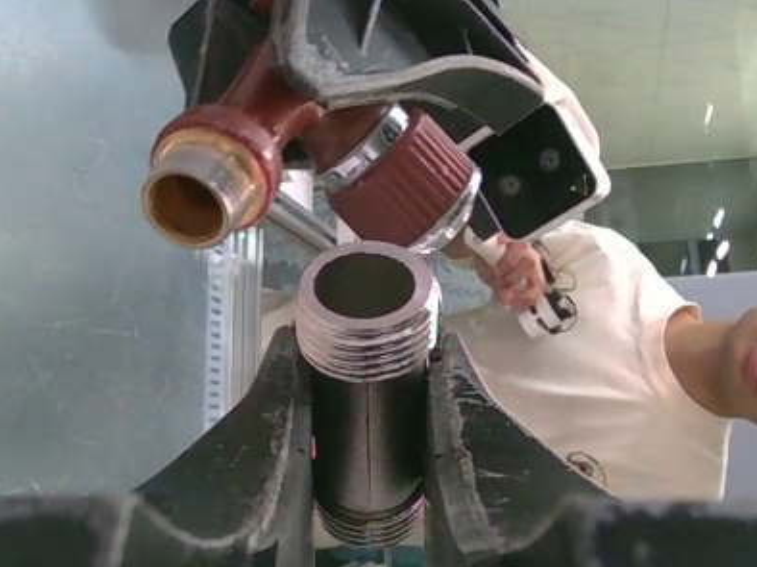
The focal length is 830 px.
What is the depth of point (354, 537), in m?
0.133
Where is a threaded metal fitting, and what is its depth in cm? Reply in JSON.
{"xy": [367, 362], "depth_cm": 11.4}
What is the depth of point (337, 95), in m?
0.188
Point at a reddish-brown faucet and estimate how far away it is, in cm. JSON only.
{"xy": [337, 137], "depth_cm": 21.0}
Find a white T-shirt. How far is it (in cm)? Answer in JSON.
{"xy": [642, 362], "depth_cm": 99.9}
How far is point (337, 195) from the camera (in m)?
0.219
